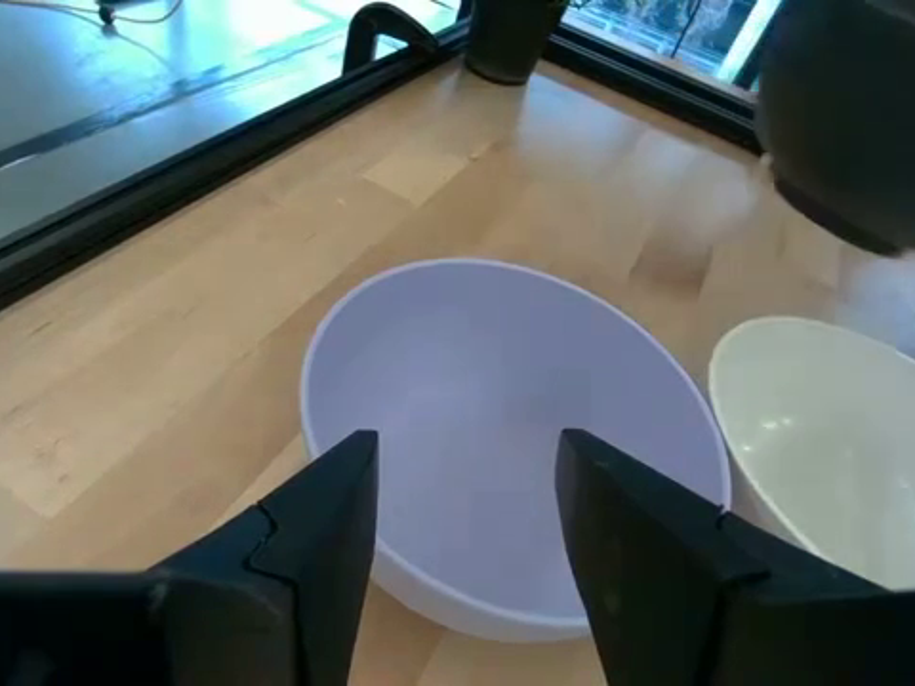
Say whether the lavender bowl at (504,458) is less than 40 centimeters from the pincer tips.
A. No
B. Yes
B. Yes
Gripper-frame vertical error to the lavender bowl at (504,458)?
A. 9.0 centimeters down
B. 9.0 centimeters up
A. 9.0 centimeters down
